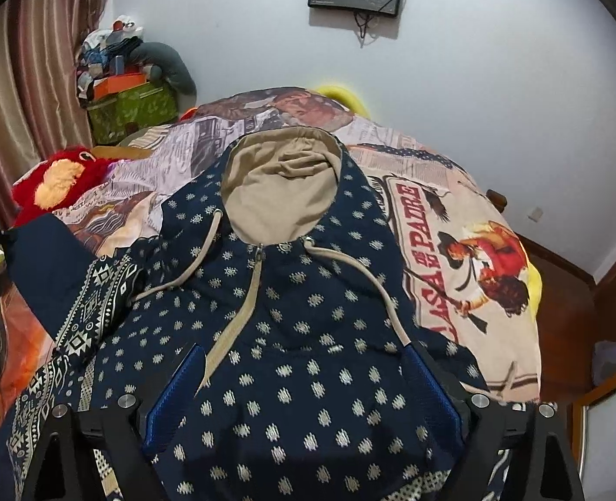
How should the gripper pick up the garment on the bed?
Pinch the fabric gently, avoiding the zipper and cords.
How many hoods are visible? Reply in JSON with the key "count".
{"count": 1}
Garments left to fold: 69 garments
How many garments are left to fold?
There are 69 garments left to fold.
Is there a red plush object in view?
Yes, a red plush object is at the left.
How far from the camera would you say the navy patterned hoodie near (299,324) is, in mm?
The camera is 206 millimetres from the navy patterned hoodie near (299,324).
